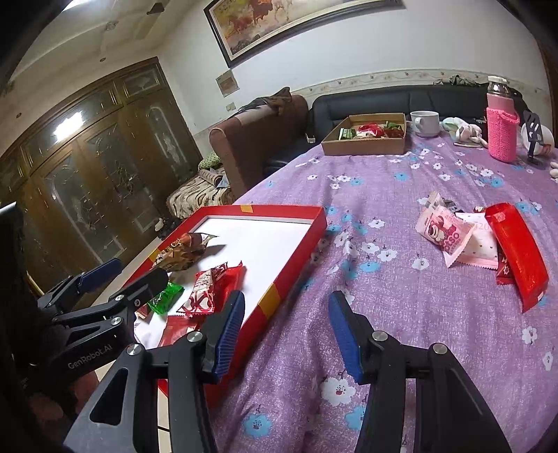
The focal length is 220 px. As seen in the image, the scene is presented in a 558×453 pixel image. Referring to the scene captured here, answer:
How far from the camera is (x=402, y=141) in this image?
0.372 metres

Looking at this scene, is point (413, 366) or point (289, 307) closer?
point (413, 366)

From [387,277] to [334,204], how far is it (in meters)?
0.157

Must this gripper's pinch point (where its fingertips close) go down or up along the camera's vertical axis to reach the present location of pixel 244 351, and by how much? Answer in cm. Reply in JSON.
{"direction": "down", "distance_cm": 5.7}

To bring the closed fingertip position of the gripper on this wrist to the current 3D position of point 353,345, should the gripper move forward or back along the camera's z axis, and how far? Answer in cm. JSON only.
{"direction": "back", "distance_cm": 5.6}

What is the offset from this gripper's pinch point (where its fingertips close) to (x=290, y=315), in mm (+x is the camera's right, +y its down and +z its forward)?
(4, 32, 56)

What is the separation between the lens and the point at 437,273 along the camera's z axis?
0.549 ft

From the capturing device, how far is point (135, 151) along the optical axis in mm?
2252

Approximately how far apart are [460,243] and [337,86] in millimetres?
1851

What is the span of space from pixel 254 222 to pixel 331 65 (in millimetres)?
1804

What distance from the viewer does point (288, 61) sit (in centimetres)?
147.9

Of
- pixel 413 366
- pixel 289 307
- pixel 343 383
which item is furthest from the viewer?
pixel 289 307

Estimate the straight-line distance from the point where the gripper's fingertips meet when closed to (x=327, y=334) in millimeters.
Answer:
62

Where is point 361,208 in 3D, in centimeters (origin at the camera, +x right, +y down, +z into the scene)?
(10.7, -4.3, 28.6)

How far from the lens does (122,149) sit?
6.869 feet

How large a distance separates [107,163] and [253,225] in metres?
2.976

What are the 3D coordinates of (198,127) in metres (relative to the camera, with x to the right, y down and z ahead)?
(-1.325, -1.734, 2.797)

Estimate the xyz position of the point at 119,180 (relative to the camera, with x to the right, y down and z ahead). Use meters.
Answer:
(-2.212, -0.789, 2.155)

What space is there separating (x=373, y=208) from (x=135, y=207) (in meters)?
3.088

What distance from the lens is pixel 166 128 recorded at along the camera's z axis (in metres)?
2.546

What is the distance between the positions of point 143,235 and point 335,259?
312.6 cm

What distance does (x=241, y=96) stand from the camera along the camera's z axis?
203.2 cm

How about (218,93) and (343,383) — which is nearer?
(343,383)

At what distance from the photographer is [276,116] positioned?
1.414m

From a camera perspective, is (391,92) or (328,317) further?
(391,92)

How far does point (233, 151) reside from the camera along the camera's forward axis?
1268mm

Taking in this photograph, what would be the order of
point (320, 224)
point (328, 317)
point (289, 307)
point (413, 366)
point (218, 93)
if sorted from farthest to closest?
1. point (218, 93)
2. point (320, 224)
3. point (289, 307)
4. point (328, 317)
5. point (413, 366)
